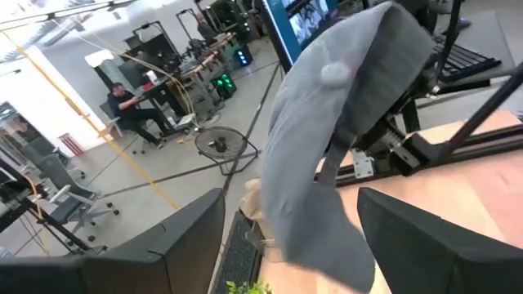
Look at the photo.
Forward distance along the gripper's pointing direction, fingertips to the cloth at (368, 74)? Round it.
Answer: About 5 in, forward only.
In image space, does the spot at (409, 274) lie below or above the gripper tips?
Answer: In the 2D image, the spot at (409, 274) is below the gripper tips.
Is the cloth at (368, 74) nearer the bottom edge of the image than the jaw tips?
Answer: No.
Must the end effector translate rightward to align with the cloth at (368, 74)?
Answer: yes
